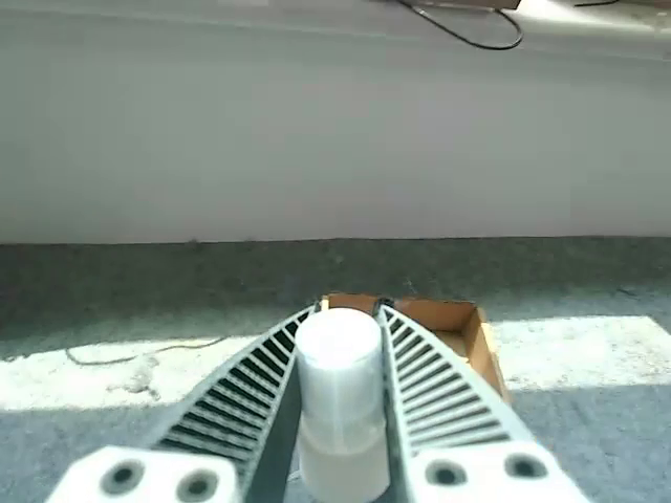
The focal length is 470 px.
Prompt: What is the distance between the surface at (445, 427) and the surface at (583, 119), measured point to point?
Response: Around 497 mm.

Prompt: Measure the pale wall at (336, 137) to the surface at (666, 298), straight line.
Response: Around 427 mm.

Prompt: The pale wall at (336, 137) is how far from the camera?
Response: Around 463 mm.

Prompt: How far back from the lens is the surface at (666, 298)?
Response: Around 550 mm.

Prompt: Along the viewing direction, how far away is the surface at (297, 161)?
Response: Around 475 mm.

Prompt: Compute the depth of the surface at (583, 119) in camera coordinates.
Response: Around 492 mm.

